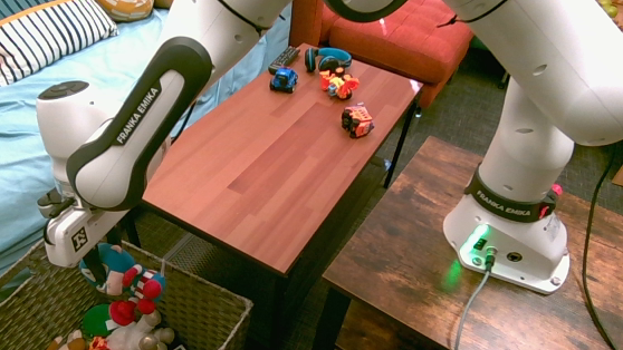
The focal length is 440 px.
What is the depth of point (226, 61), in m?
0.52
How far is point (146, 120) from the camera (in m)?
0.52
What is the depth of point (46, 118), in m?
0.59
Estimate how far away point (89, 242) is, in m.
0.71
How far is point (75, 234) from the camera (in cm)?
67.3
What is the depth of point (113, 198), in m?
0.56
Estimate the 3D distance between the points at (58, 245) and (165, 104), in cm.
29.8
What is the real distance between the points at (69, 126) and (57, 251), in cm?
19.0
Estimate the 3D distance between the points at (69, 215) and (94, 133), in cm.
13.5
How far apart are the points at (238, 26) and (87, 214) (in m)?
0.38
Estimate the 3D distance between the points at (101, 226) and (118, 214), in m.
0.05
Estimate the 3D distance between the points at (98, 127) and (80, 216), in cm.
14.5
